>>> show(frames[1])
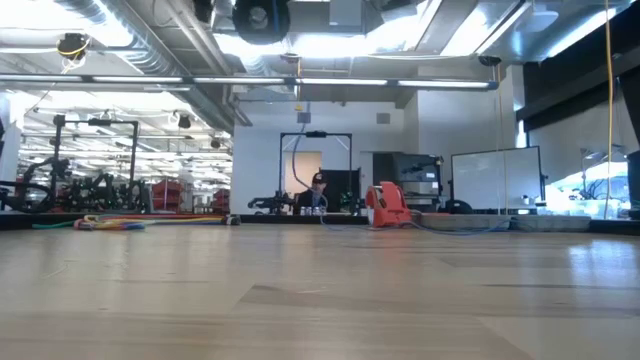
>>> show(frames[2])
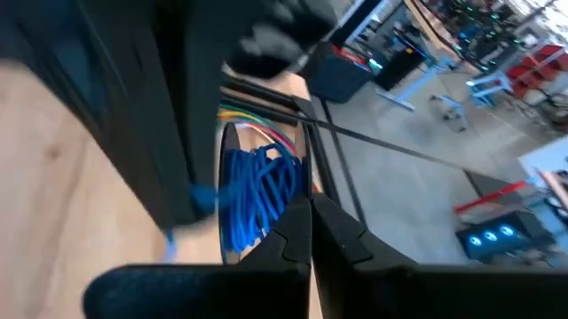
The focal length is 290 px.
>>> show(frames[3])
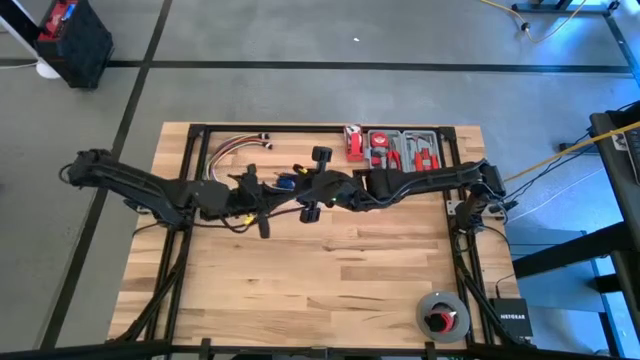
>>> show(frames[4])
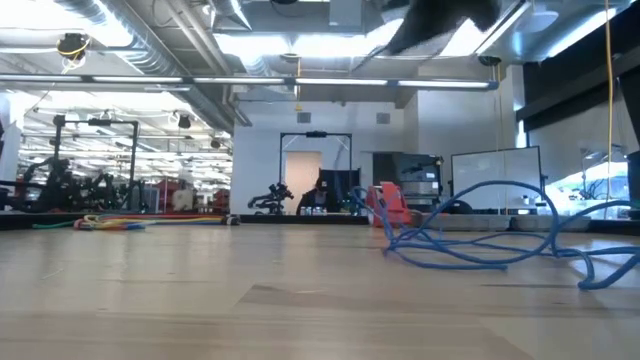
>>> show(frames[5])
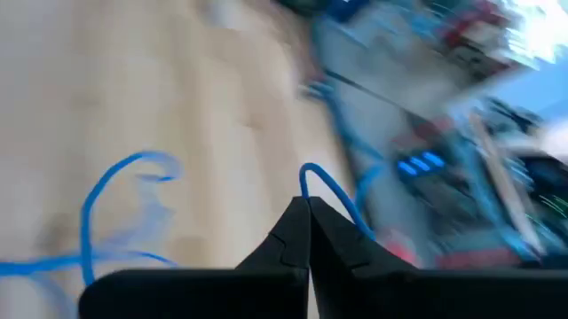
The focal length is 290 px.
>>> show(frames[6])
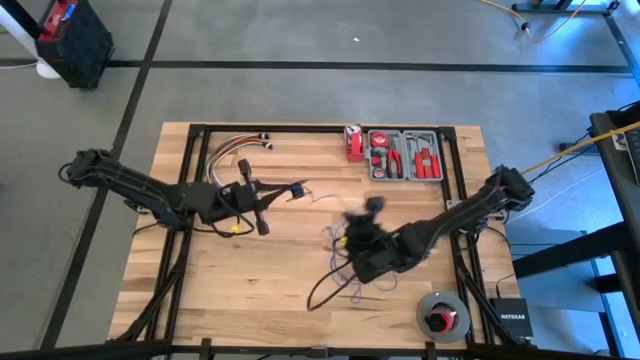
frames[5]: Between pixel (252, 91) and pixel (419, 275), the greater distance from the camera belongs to pixel (252, 91).
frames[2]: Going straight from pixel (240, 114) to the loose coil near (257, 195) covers 0.443 m.
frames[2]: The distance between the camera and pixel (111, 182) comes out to 0.362 m.
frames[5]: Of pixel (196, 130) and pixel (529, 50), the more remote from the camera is pixel (529, 50).
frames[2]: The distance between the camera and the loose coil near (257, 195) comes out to 0.119 m.
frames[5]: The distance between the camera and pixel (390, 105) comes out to 3.400 m.
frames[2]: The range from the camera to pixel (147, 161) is 0.081 m.
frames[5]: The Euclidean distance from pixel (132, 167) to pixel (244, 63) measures 0.264 m.
